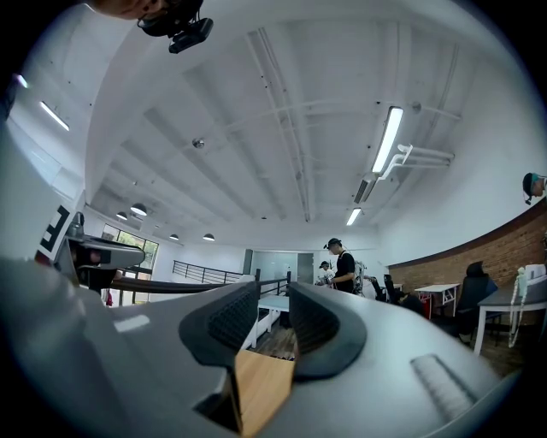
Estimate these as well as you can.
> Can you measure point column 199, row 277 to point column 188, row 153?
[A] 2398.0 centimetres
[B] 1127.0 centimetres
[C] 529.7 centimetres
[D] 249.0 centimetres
C
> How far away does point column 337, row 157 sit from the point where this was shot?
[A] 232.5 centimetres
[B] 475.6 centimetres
A
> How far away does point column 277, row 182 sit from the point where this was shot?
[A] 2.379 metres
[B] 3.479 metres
B
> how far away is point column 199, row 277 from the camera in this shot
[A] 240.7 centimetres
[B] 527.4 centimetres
B
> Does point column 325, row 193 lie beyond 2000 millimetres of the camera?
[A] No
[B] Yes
B
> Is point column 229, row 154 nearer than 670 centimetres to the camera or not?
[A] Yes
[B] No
A
